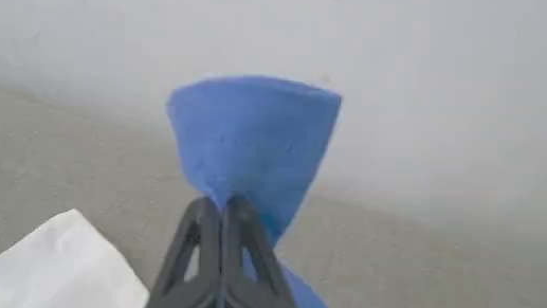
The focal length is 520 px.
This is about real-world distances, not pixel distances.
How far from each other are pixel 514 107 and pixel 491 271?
0.148 metres

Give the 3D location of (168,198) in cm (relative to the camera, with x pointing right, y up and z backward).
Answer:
(-8.8, -3.7, -42.8)

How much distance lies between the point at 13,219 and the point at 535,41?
43.4 cm

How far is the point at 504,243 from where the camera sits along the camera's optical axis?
0.586m

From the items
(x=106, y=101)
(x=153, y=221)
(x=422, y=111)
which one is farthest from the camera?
(x=106, y=101)

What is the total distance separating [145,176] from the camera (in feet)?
1.464

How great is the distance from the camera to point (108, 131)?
0.486m

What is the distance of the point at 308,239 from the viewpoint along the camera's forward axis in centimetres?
41.6

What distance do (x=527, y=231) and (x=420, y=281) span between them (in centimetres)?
22.3

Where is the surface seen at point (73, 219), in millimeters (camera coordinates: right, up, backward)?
(-155, -51, -391)

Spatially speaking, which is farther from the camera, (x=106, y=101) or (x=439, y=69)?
(x=106, y=101)

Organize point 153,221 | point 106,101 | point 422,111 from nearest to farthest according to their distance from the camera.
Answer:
point 153,221 → point 422,111 → point 106,101

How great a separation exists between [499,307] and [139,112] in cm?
42.6

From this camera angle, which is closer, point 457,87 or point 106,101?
point 457,87

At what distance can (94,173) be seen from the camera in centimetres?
43.9

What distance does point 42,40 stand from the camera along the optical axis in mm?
584

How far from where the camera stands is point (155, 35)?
0.533m

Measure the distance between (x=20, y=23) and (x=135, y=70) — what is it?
5.85 inches

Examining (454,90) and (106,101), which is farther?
(106,101)

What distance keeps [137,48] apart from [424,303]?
0.376m

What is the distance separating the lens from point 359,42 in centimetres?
47.5

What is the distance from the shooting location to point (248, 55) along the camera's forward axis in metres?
0.517

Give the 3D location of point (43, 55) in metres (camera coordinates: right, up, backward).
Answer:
(-0.276, 0.118, -0.601)
